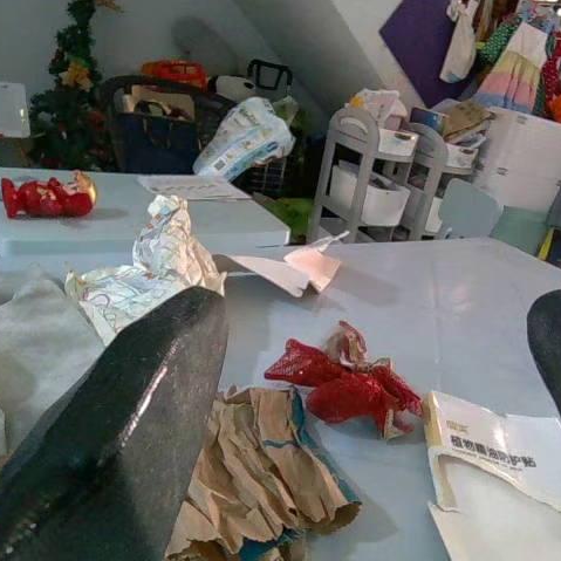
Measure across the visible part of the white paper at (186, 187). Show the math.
Real size ≈ 28.7 cm
Endpoints: (142, 186), (238, 189)
Size in the image = √((238 − 142)² + (189 − 186)²) = 96 px
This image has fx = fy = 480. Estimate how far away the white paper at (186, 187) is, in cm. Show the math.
Depth = focal length × real size ÷ size in the image = 480 × 28.7 ÷ 96 = 143.5 cm
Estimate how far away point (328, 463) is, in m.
0.247
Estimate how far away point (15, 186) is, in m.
1.119
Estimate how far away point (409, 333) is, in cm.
41.7
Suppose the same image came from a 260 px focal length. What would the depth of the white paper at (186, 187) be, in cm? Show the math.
Depth = focal length × real size ÷ size in the image = 260 × 28.7 ÷ 96 = 77.7 cm
